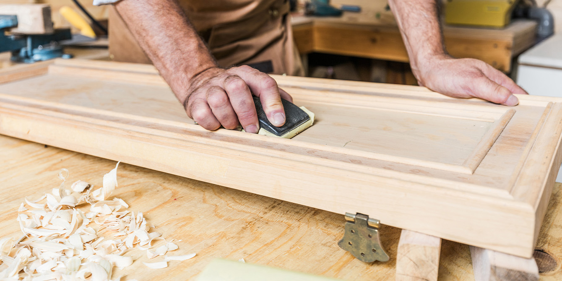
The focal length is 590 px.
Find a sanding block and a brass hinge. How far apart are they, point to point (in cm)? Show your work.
Sanding block: at (291, 120), depth ≈ 59.5 cm
Brass hinge: at (363, 238), depth ≈ 49.0 cm
Offset in the image plane ≈ 11.8 cm
Depth offset = 59.5 − 49.0 = 10.5 cm
Distance = √(offset in the image plane² + depth offset²) = √(11.8² + 10.5²) = 15.8 cm
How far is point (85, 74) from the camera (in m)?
0.88
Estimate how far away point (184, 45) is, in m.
0.68
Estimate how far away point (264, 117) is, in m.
0.59
